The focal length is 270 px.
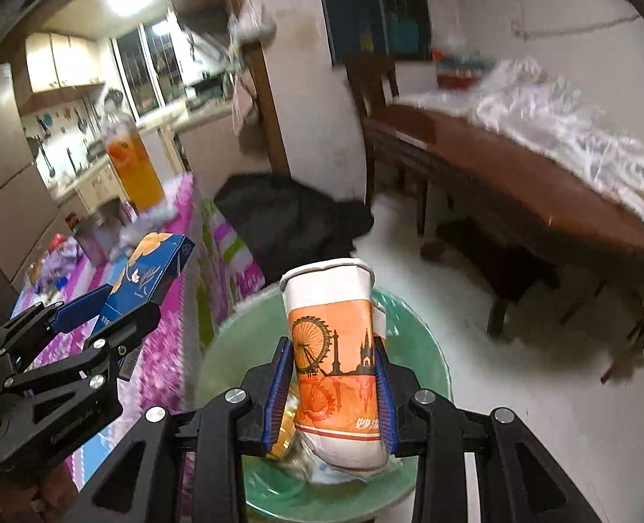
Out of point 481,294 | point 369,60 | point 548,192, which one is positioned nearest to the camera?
point 548,192

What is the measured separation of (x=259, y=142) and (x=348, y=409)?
171.2 centimetres

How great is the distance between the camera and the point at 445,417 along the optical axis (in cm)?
6.1

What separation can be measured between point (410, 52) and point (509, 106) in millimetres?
1162

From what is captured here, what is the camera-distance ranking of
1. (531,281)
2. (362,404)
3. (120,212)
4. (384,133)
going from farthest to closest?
(531,281), (384,133), (120,212), (362,404)

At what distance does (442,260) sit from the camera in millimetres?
1239

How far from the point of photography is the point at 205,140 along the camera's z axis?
1.424 meters

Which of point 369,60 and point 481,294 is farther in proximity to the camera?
point 369,60

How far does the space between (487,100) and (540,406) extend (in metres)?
1.062

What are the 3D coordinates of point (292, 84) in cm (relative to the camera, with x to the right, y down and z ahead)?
(-15.8, -92.1, 119.2)

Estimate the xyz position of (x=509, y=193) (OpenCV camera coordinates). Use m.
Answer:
(0.293, -0.111, 0.345)

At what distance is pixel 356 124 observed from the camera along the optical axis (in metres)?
1.455

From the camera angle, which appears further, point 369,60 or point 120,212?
point 369,60

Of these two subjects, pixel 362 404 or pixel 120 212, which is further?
pixel 120 212

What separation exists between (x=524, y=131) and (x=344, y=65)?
3.631ft

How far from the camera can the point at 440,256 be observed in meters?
1.258

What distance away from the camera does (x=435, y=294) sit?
109.8cm

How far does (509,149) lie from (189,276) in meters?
0.702

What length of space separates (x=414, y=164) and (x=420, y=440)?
0.601 m

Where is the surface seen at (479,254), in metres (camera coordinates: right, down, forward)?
(0.632, -0.035, 0.966)

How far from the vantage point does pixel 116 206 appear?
1.428 ft

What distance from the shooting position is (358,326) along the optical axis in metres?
0.103

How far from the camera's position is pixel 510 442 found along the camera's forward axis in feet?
0.153
